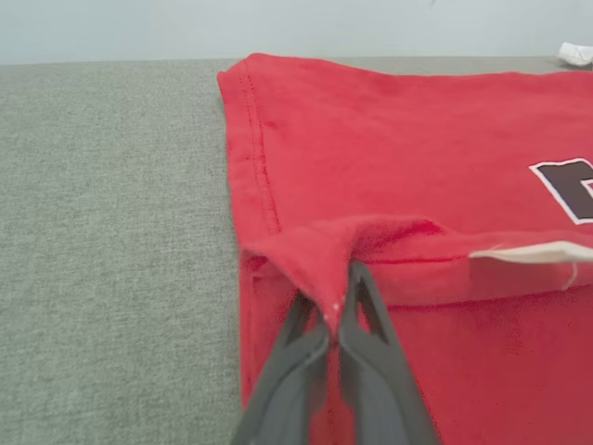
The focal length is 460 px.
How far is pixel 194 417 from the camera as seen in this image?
128 millimetres

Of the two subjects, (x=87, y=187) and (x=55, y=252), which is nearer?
(x=55, y=252)

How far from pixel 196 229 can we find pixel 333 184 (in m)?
0.065

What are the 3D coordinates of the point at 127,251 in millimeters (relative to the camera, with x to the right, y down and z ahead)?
(-64, 11, 174)

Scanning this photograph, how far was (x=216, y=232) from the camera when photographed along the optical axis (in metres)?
0.182

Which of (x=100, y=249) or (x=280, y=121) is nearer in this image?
(x=100, y=249)

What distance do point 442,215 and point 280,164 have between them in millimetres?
78

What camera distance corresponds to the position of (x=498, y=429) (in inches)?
4.97

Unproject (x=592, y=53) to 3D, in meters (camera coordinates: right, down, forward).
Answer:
(0.232, -0.133, 0.340)

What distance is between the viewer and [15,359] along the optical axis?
0.140 m

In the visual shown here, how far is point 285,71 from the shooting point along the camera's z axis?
0.915 ft

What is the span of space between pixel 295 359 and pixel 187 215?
0.124 metres

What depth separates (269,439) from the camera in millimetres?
62

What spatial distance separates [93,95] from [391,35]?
1.133ft

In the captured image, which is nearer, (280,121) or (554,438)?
(554,438)

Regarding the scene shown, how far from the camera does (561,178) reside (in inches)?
8.38

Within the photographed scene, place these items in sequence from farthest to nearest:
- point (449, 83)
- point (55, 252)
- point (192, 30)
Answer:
point (192, 30) > point (449, 83) > point (55, 252)

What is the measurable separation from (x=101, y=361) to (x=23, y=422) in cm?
2.6

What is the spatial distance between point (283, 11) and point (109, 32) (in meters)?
0.170

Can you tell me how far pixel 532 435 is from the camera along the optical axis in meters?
0.126

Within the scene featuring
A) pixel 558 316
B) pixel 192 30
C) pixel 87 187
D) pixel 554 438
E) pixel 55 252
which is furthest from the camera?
pixel 192 30

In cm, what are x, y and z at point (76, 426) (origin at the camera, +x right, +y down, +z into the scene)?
(-6.2, 5.8, 12.5)

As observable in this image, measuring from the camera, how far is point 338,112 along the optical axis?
253 millimetres
